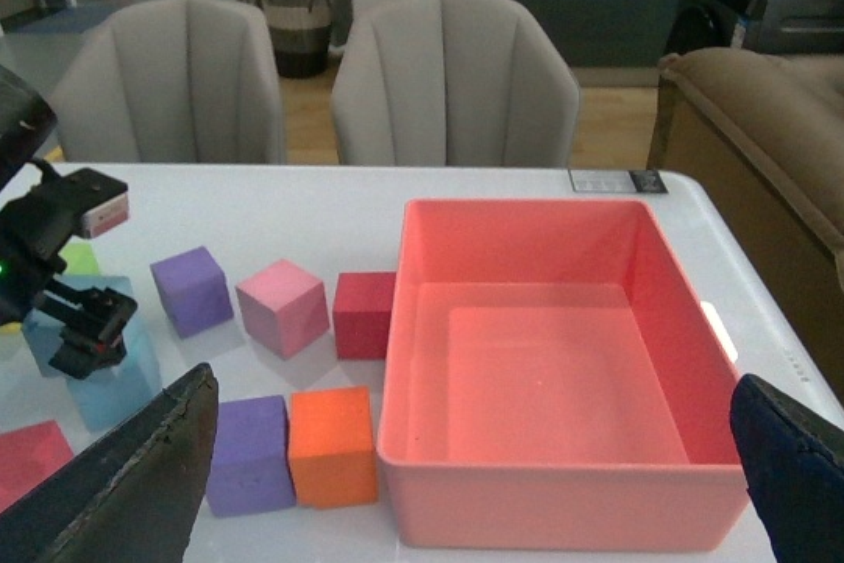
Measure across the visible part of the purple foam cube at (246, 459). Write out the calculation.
Real span ~ 8.1 cm
Opposite edges: (240, 401), (252, 512)
Span in pixels = sqrt((252 - 240)**2 + (512 - 401)**2) = 112 px
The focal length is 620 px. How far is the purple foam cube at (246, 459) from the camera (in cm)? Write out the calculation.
Depth = focal length * real span / span in pixels = 620 * 8.1 / 112 = 44.8 cm
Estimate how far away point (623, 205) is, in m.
0.626
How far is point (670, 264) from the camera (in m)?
0.549
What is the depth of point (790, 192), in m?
1.095
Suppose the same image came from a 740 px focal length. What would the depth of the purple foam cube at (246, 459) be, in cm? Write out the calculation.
Depth = focal length * real span / span in pixels = 740 * 8.1 / 112 = 53.5 cm
